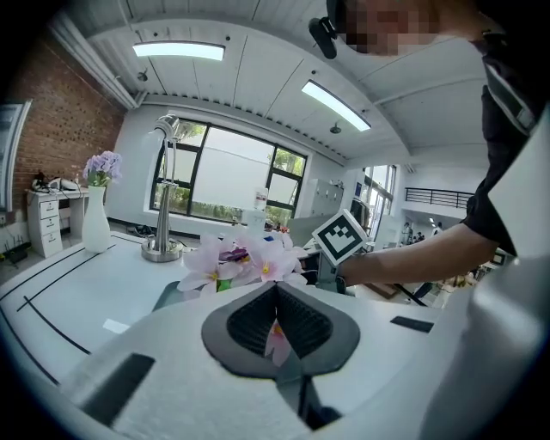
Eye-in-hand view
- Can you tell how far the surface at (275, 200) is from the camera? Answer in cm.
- 340.0 centimetres
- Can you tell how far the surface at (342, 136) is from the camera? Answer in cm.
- 243.6 centimetres
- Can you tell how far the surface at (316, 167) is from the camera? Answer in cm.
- 326.5 centimetres
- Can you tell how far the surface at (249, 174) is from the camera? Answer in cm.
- 302.0 centimetres
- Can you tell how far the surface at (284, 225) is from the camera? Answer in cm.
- 361.8 centimetres
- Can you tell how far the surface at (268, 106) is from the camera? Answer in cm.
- 205.4 centimetres
